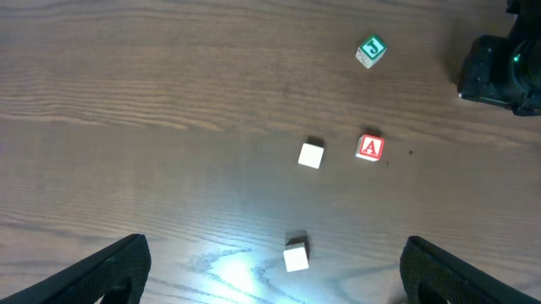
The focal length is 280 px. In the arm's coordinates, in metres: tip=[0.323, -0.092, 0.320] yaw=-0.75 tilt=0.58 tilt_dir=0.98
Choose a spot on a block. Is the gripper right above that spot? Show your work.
Block: pixel (370, 51)
Where the gripper would land: (293, 199)
Error right in the image ≈ 0.114 m
Error up in the image ≈ 0.217 m
Image right, in the arm's axes = (cos(yaw), sin(yaw)) = (cos(-0.75), sin(-0.75)) = (0.732, -0.682)
Image up, in the arm's axes = (-sin(yaw), cos(yaw)) = (0.682, 0.732)
Move = error right × image right + error up × image up = 0.114 × (0.732, -0.682) + 0.217 × (0.682, 0.732) = (0.231, 0.081) m
Target = tip + move = (0.323, -0.092) + (0.231, 0.081) = (0.554, -0.011) m
Distance to move = √(0.231² + 0.081²) = 0.245 m
Lined up (within 0.02 m)? 0.245 ≥ 0.02, so no
